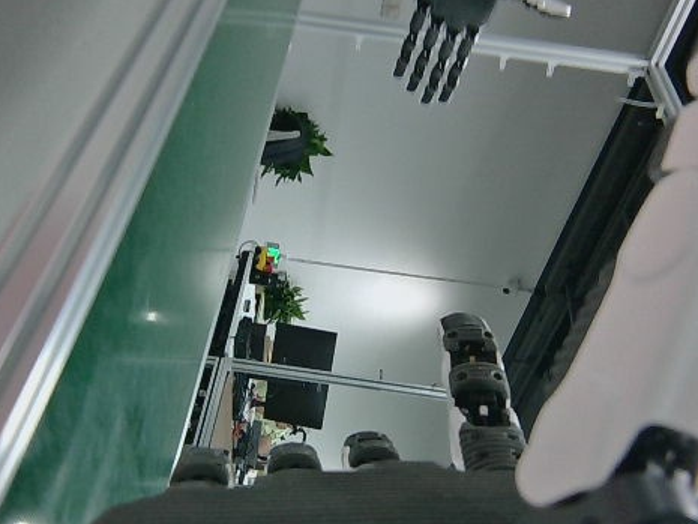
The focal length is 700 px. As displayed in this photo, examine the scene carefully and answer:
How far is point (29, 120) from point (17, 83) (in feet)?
0.153

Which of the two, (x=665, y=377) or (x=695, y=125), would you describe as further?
(x=695, y=125)

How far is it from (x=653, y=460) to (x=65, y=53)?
0.829m

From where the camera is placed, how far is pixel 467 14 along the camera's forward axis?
0.768 m

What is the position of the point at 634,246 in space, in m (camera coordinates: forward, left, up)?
(0.088, -0.036, 0.002)

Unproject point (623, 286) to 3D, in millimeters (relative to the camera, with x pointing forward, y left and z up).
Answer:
(85, -33, -3)

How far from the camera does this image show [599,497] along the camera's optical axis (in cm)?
7.1

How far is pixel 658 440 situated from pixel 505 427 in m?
0.107

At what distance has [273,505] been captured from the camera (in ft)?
0.292

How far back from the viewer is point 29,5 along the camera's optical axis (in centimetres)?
68.1

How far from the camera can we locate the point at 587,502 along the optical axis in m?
0.072

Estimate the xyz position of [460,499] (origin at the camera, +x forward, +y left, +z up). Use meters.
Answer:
(0.091, -0.015, -0.031)

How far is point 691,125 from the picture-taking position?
0.096 m

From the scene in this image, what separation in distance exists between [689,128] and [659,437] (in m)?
0.045

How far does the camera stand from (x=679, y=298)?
0.257 feet

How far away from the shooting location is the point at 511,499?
0.090 metres

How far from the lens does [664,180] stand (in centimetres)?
9.2

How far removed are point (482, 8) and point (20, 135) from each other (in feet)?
1.651
